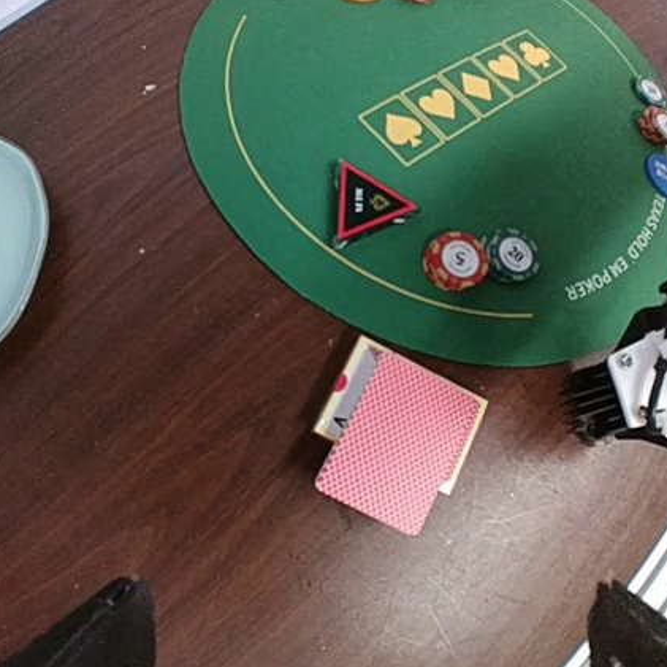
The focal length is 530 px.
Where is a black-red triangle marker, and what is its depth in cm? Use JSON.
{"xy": [369, 200], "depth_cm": 35.6}
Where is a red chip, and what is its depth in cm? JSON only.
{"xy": [455, 260], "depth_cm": 35.3}
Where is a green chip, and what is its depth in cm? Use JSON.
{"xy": [512, 254], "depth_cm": 37.1}
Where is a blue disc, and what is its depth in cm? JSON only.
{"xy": [666, 175], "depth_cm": 43.0}
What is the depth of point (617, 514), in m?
0.348
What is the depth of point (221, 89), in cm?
37.0
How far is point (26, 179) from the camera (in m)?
0.305
